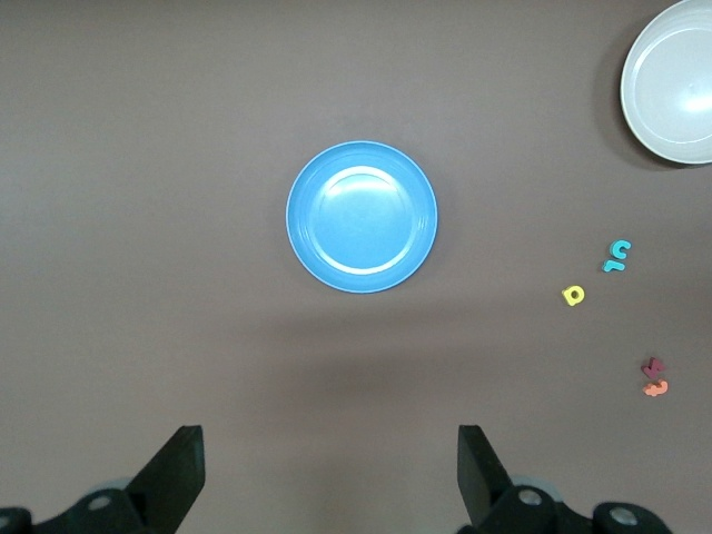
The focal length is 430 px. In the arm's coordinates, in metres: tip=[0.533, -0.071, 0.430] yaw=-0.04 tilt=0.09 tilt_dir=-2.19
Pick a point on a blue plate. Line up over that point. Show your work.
Blue plate: at (362, 218)
Where the gripper would land: (368, 264)
Error right in the picture ≈ -0.008 m
Error up in the picture ≈ 0.063 m
Picture right, in the arm's axes = (cos(yaw), sin(yaw)) = (cos(-0.04), sin(-0.04)) = (0.999, -0.040)
Picture up, in the arm's axes = (-sin(yaw), cos(yaw)) = (0.040, 0.999)
Move = error right × picture right + error up × picture up = -0.008 × (0.999, -0.040) + 0.063 × (0.040, 0.999) = (-0.005, 0.063) m
Goal = tip + move = (0.533, -0.071) + (-0.005, 0.063) = (0.528, -0.008) m
Distance to move = √((-0.005)² + 0.063²) = 0.063 m
Lined up to begin with (within 0.02 m)? 0.063 ≥ 0.02, so no
